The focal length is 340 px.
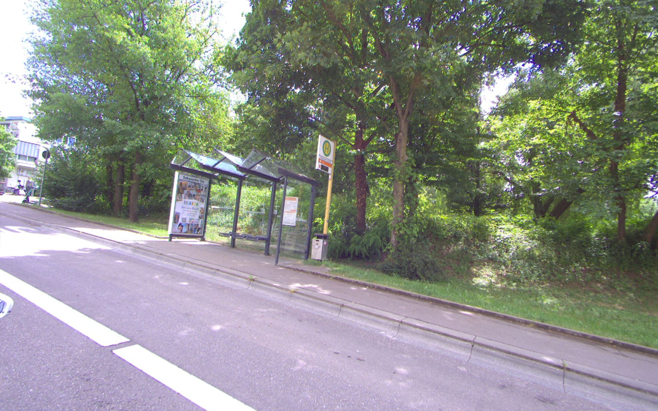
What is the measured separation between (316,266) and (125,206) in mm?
15985

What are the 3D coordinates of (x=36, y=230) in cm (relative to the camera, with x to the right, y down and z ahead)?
(-907, 47, 1042)

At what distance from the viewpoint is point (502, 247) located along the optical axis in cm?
1207

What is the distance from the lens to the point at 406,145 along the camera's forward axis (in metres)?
9.46

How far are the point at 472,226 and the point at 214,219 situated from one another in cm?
1261

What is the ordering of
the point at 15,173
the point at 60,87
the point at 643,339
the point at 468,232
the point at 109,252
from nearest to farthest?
1. the point at 643,339
2. the point at 109,252
3. the point at 468,232
4. the point at 60,87
5. the point at 15,173

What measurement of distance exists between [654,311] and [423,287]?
5.67m

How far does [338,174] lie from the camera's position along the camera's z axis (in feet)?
45.8

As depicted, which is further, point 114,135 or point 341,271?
point 114,135

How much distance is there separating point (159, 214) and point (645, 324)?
2153 centimetres

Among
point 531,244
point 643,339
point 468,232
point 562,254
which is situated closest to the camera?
point 643,339

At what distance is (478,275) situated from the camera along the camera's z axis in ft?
34.5

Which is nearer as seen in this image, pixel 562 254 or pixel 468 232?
pixel 562 254

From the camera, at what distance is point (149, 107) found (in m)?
14.7

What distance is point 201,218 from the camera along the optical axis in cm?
1193

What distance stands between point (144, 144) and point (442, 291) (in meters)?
12.5

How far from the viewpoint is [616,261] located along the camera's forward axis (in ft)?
34.5

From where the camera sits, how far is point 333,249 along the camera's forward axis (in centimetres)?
1166

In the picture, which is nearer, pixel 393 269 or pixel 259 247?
pixel 393 269

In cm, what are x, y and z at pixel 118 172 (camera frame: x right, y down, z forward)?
(-1200, -231, 1909)

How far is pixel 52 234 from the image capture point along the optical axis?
10221mm

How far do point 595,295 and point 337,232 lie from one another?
8.10 meters

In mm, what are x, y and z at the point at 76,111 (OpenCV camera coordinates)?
(-9921, -3888, 13206)
